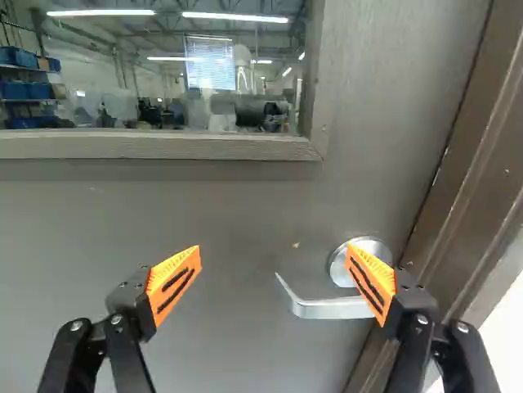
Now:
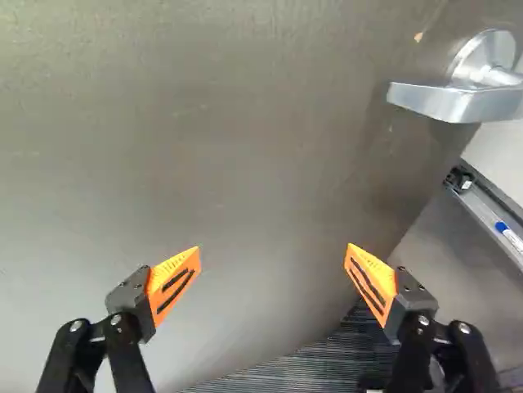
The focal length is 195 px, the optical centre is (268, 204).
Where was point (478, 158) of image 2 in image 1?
hidden
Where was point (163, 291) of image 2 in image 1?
on the gripper
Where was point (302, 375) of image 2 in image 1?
out of view
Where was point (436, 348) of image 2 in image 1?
on the gripper
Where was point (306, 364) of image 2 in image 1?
out of view
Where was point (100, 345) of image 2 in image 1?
on the gripper
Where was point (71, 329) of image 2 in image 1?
on the gripper
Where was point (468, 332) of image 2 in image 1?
on the gripper
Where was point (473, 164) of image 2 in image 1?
hidden
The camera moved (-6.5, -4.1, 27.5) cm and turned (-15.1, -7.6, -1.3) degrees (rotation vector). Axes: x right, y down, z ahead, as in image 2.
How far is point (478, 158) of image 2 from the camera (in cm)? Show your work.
Match in image 1: hidden, so can't triangulate
Estimated depth: about 60.5 cm
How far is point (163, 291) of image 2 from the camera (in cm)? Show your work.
Match in image 1: it moves with the camera, so can't triangulate
Estimated depth: about 13.2 cm
